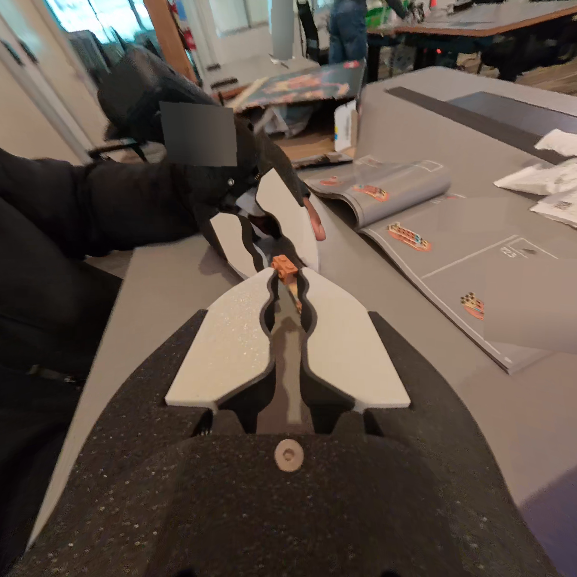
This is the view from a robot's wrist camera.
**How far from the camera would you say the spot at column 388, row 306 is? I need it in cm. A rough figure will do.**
22 centimeters

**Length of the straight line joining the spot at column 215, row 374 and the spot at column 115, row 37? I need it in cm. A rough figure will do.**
280 centimeters

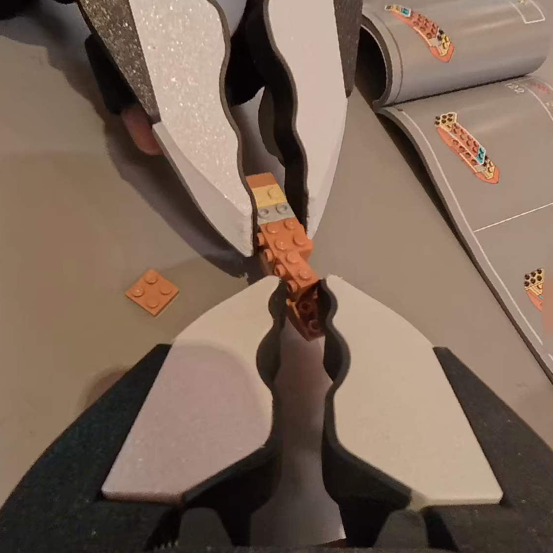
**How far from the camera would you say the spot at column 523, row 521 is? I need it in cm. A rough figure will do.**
5 centimeters

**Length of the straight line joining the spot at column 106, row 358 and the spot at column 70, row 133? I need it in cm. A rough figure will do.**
12 centimeters

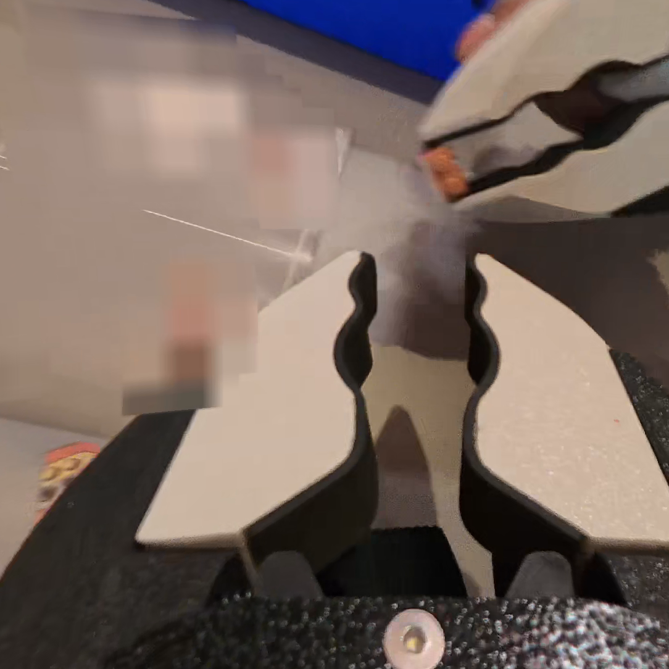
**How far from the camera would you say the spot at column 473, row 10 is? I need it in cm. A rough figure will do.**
26 centimeters

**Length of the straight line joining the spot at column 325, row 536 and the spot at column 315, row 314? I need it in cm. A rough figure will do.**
4 centimeters

